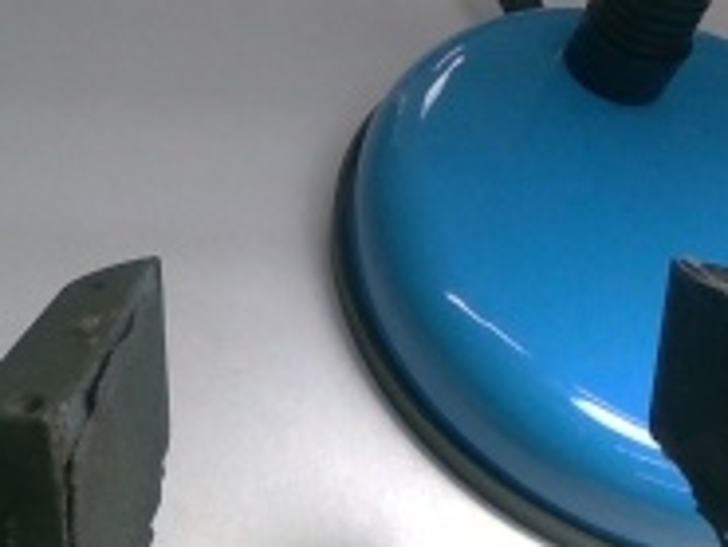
- Along the viewing direction, how far away is the surface at (29, 273), in cm? Reply in plain English.
- Its depth is about 16.0cm.
- Looking at this photo, what's the depth of the surface at (151, 21), in cm? Reply in plain English.
- The depth is 21.4cm.
- Report the depth value at the surface at (607, 281). In cm, please. Reply in plain English.
- That's 15.7cm.
- Tell me the distance from the viewpoint to the surface at (175, 214). In cm, please. Reply in plain English.
- Close to 17.6cm.
